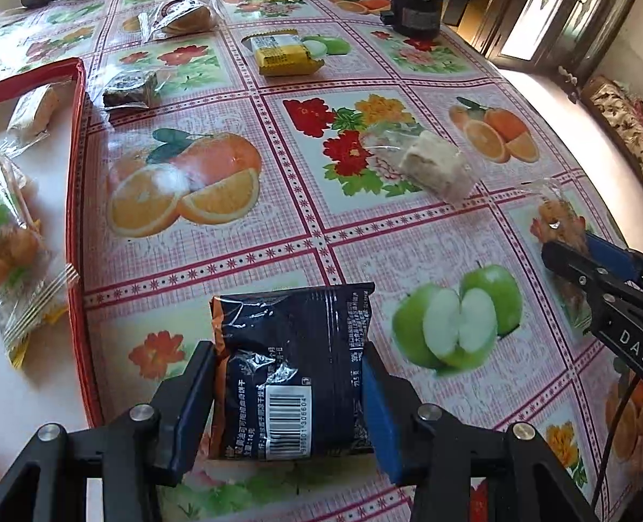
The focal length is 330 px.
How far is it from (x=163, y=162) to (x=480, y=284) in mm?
193

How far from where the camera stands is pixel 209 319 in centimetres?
13.8

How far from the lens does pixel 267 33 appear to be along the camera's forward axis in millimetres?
253

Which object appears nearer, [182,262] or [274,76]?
[182,262]

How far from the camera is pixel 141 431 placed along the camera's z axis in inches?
2.44

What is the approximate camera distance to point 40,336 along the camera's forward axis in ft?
0.36

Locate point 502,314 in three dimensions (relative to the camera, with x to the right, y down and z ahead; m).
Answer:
(0.103, 0.029, 0.166)

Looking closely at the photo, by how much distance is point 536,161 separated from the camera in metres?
0.23

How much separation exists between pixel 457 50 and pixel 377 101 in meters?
0.18

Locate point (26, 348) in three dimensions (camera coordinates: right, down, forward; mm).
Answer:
(-135, 42, 104)

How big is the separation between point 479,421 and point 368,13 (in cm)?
42.0

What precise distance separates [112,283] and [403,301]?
5.56 inches

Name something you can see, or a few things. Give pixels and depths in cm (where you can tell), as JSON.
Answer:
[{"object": "dark square", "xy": [128, 87], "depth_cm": 17.6}, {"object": "yellow pack", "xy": [285, 55], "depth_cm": 21.4}, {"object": "white block", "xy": [433, 163], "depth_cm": 19.2}, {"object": "clear packet", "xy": [5, 233]}, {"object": "dark pouch", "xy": [295, 362], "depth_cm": 10.1}, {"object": "round cake", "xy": [182, 15], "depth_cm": 22.6}]

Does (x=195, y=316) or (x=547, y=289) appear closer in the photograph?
(x=195, y=316)

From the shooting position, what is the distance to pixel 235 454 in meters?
0.09

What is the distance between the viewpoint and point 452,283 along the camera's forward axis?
16.8 cm

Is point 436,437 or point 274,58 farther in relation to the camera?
point 274,58

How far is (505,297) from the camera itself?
17.1 cm
